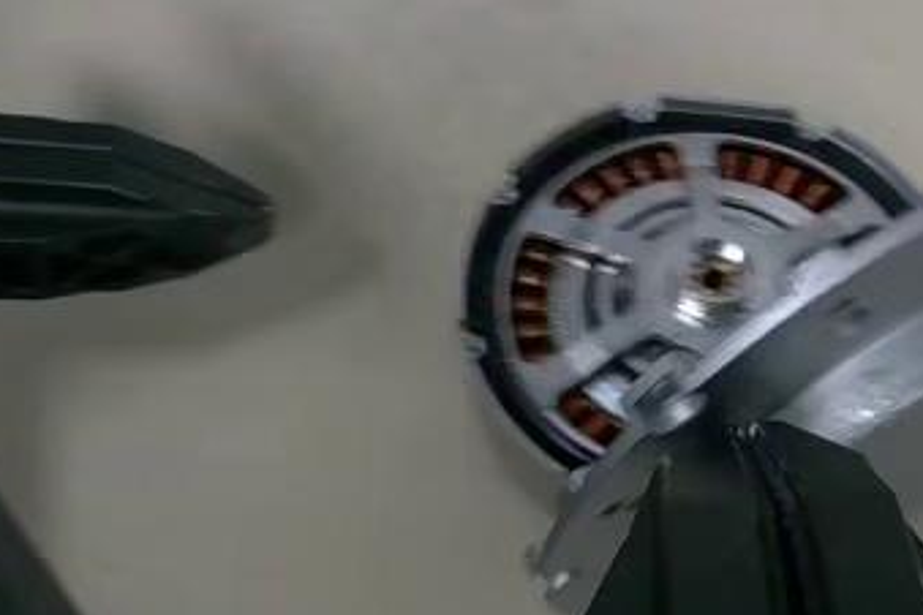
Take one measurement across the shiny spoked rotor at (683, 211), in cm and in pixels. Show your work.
Real size ≈ 7.6 cm
Opposite edges: (480, 371), (799, 121)
Apparent size = sqrt((799 - 480)^2 + (371 - 121)^2) = 405 px
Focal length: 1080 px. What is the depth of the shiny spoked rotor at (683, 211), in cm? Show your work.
Depth = focal length * real size / apparent size = 1080 * 7.6 / 405 = 20.3 cm
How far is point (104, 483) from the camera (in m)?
0.207
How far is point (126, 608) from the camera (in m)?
0.196
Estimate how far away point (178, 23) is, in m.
0.261
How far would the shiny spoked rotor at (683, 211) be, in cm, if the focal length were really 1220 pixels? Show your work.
Depth = focal length * real size / apparent size = 1220 * 7.6 / 405 = 22.9 cm
